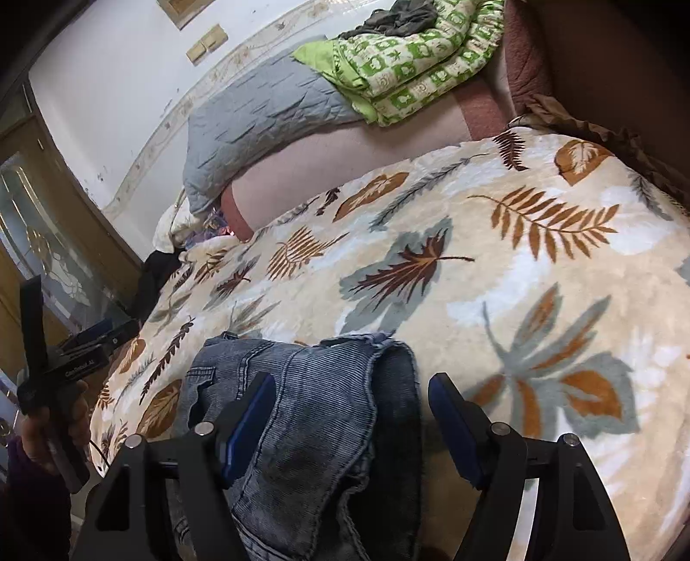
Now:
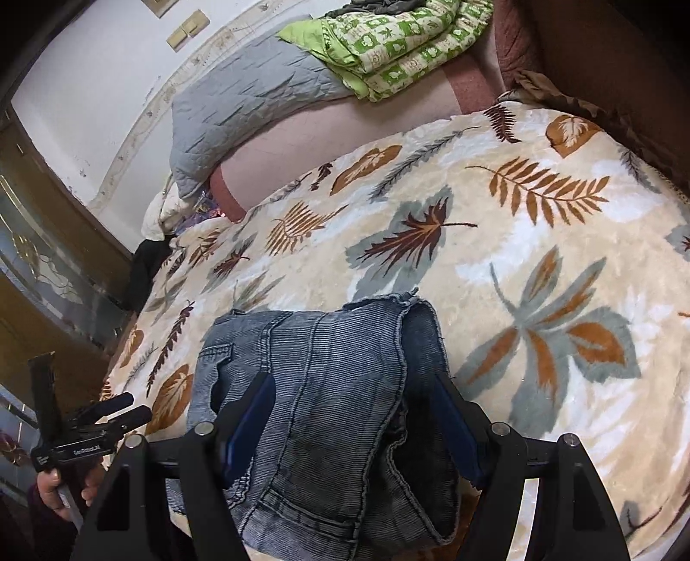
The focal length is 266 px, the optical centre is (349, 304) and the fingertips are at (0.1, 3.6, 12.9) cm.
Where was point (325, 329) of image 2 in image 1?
[298, 365]
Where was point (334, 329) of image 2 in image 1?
[306, 365]
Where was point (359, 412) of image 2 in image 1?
[324, 452]
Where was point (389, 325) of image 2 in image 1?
[360, 367]
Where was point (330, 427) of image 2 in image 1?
[294, 462]
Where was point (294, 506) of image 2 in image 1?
[249, 534]
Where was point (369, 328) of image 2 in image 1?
[342, 367]
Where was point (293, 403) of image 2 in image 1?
[261, 434]
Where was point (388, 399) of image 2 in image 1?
[354, 443]
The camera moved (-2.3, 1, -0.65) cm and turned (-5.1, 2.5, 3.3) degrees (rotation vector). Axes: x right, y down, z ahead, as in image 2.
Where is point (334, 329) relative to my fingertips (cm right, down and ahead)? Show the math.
Same point in image 1: (306, 365)
Lens distortion: small
With the camera's turn undone = (306, 365) rotated by (5.1, -2.5, -3.3) degrees = (298, 344)
Disparity in x = 298 - 334 = -36 px
Pixels from centre = 298 - 349 = -51 px
Depth = (focal length * move right - pixels from centre * move ahead) / disparity = (266 * (-2.3) - (-51) * (-0.65)) / (-36) = (-611.8 - 33.15) / (-36) = -644.95 / (-36) = 17.9 cm
Right of the camera = (x - centre x) * depth / focal length = (334 - 349) * 17.9 / 266 = -1.0 cm
Down from the camera = (y - centre y) * depth / focal length = (329 - 304) * 17.9 / 266 = 1.7 cm
Offset = (right, down, depth) - fingertips = (-1.0, 1.7, 17.9) - (0.1, 3.6, 12.9) = (-1.1, -1.9, 5.0) cm
Between the fingers? no
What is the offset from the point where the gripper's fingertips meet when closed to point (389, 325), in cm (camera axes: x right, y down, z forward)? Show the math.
Same point in image 1: (360, 367)
Lens distortion: small
With the camera's turn undone = (360, 367) rotated by (5.1, -2.5, -3.3) degrees = (351, 342)
Disparity in x = 351 - 389 = -38 px
Pixels from centre = 351 - 349 = 2 px
Depth = (focal length * move right - pixels from centre * move ahead) / disparity = (266 * (-2.3) - 2 * (-0.65)) / (-38) = (-611.8 - (-1.3)) / (-38) = -610.5 / (-38) = 16.1 cm
Right of the camera = (x - centre x) * depth / focal length = (389 - 349) * 16.1 / 266 = 2.4 cm
Down from the camera = (y - centre y) * depth / focal length = (325 - 304) * 16.1 / 266 = 1.3 cm
Offset = (right, down, depth) - fingertips = (2.4, 1.3, 16.1) - (0.1, 3.6, 12.9) = (2.3, -2.3, 3.2) cm
Between the fingers? no
